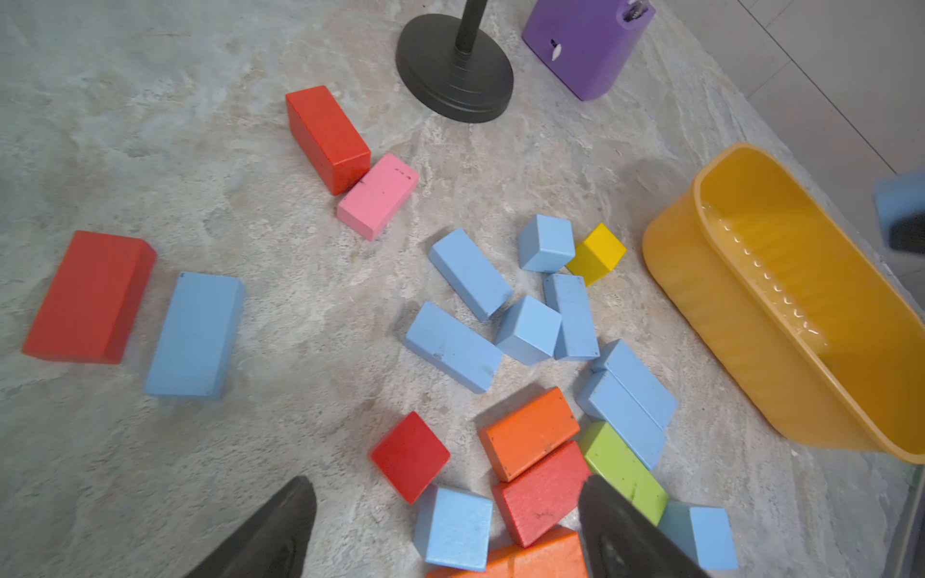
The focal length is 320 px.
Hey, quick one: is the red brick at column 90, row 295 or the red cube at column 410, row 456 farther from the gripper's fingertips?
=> the red brick
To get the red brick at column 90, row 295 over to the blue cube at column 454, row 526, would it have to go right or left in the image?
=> right
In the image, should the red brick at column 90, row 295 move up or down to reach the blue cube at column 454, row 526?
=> down
